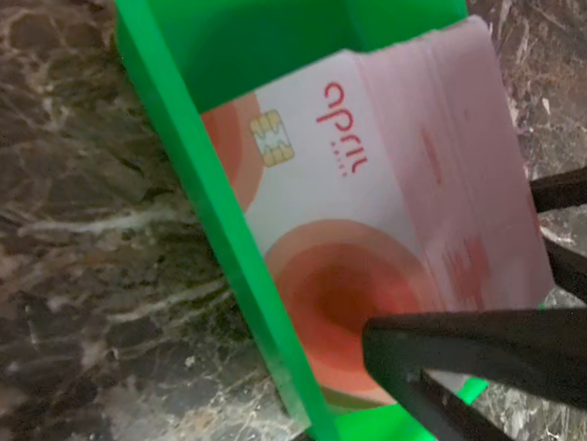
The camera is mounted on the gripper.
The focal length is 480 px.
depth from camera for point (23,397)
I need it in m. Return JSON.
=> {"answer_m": 0.12}
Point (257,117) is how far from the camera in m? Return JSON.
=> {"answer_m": 0.12}
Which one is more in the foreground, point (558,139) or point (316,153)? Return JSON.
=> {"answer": "point (316,153)"}
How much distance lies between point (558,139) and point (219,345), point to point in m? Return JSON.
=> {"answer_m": 0.19}
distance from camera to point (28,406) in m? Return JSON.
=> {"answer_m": 0.12}
